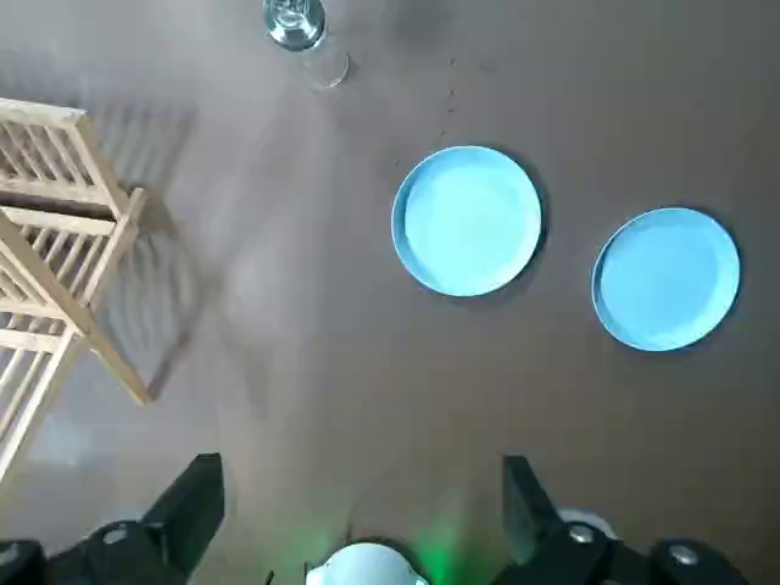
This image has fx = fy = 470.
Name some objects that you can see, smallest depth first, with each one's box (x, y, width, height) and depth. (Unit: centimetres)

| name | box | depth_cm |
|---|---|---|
| clear glass | [292, 28, 58, 61] | 53.3 |
| wooden dish rack | [0, 99, 151, 382] | 56.6 |
| blue plate | [391, 146, 150, 150] | 60.1 |
| blue plate | [592, 207, 148, 144] | 61.0 |

